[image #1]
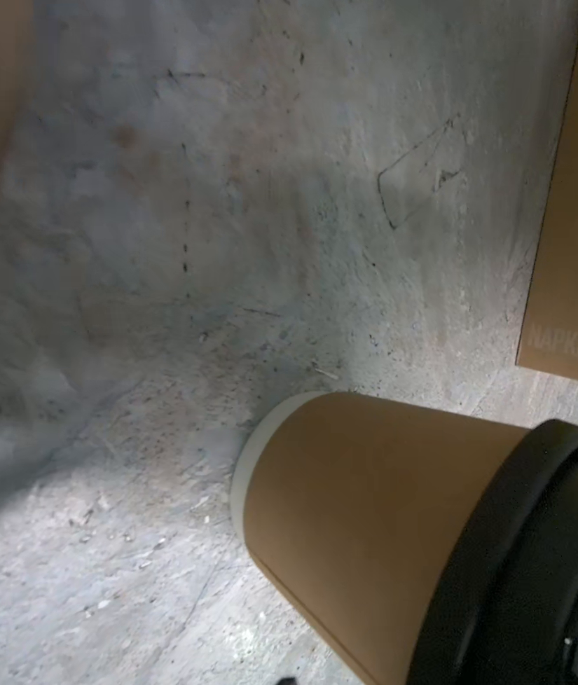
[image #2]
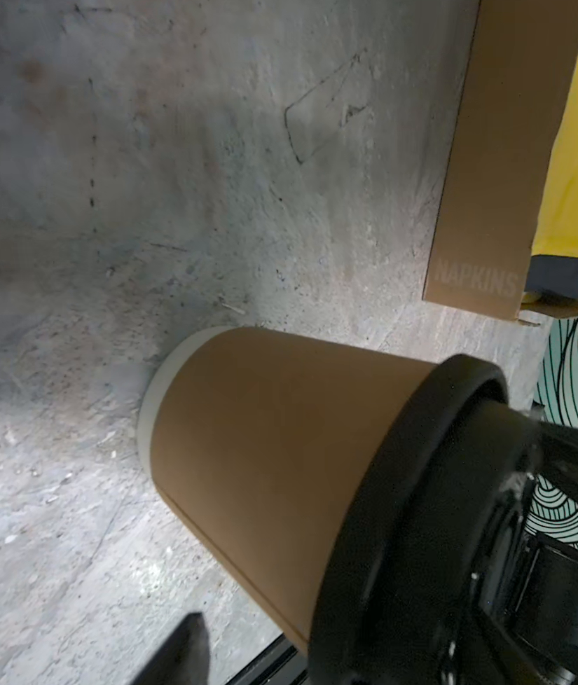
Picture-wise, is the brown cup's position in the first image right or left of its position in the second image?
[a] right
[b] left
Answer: [a] right
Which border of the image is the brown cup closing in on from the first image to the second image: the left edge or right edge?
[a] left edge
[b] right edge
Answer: [a] left edge
